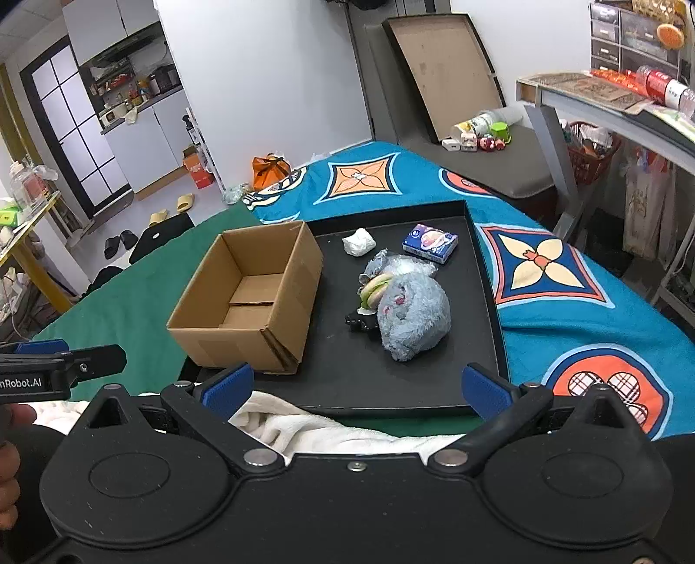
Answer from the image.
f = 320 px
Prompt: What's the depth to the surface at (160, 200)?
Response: 2.20 meters

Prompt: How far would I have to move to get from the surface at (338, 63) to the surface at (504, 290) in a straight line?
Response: 1.65 meters

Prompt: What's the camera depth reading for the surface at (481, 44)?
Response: 0.81 meters

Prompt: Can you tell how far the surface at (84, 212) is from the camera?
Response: 2.42 meters

